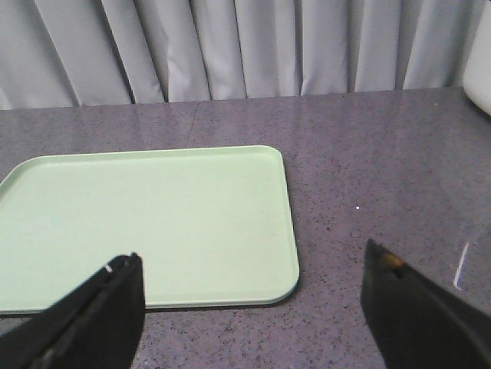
(1) Relative to the gripper, how far over to the left or right is the tray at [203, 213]?
[1] right by 0.052 m [2] left by 0.052 m
Solution: 2
(2) What's the depth of the tray in this frame?
[1] 0.271 m [2] 0.732 m [3] 0.165 m [4] 0.446 m
Solution: 4
